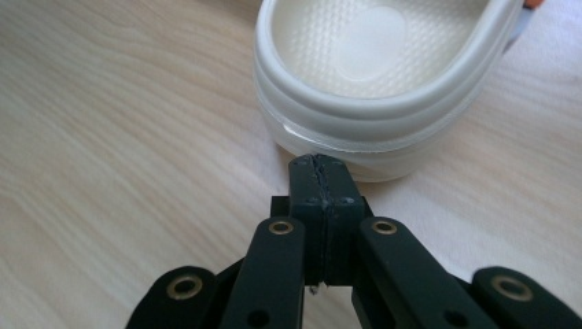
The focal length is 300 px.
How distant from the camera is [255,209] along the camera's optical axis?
143 mm

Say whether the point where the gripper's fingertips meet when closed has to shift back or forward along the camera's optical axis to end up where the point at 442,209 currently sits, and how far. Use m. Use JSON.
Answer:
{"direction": "forward", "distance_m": 0.021}

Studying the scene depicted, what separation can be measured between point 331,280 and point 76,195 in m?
0.146

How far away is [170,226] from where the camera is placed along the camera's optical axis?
145mm

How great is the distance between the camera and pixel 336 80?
0.373 ft

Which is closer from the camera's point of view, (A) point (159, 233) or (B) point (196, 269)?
(B) point (196, 269)

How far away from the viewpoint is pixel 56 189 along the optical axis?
0.159 meters

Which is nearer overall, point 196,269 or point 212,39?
point 196,269

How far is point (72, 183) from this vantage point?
0.159m

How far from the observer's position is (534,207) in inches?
5.11

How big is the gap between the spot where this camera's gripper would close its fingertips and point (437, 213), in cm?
6.3

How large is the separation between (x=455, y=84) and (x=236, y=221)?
10.7cm

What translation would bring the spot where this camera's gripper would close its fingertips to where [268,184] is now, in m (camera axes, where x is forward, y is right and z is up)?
(0.034, -0.020, -0.003)

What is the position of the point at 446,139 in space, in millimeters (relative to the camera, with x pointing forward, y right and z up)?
(145, 76, 12)

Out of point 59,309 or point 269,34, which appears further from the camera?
point 59,309

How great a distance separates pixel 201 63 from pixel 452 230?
16.1 cm

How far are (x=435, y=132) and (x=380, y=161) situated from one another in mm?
20

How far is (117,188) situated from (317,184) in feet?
0.392

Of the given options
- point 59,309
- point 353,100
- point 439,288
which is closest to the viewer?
point 439,288

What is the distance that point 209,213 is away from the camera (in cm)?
14.5

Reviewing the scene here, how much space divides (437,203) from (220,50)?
0.147 meters

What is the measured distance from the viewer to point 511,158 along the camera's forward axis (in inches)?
5.45

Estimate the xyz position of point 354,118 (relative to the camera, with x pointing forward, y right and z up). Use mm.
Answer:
(88, 19, 13)

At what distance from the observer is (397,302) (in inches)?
2.11

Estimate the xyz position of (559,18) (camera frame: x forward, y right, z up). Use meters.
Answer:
(0.162, 0.147, 0.080)

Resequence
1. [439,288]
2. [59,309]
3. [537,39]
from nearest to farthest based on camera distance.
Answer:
[439,288] → [59,309] → [537,39]

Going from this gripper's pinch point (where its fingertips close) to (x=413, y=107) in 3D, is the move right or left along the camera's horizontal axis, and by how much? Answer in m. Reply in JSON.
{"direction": "right", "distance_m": 0.031}
